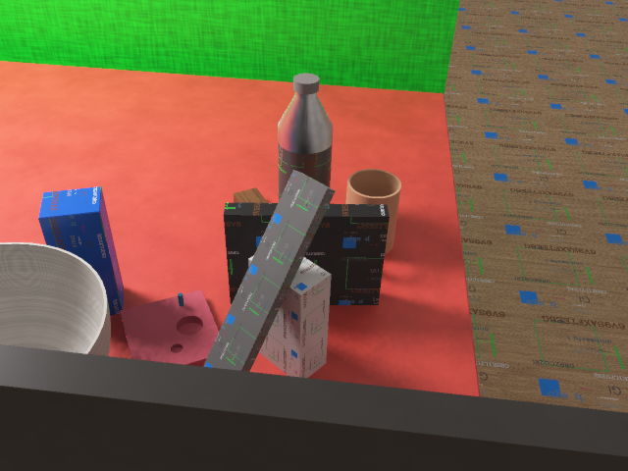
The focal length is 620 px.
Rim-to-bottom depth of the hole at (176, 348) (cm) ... 0.5 cm
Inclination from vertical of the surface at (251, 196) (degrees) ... 90 deg
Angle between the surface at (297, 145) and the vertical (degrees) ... 0 deg
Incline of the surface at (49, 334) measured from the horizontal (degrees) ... 53 deg
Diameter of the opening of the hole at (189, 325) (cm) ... 2.8 cm
